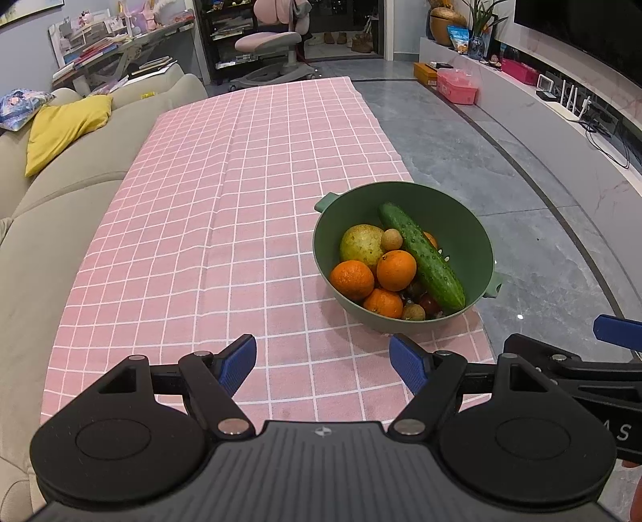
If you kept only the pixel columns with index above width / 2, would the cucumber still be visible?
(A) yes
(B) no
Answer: A
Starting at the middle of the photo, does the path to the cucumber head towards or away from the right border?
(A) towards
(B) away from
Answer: A
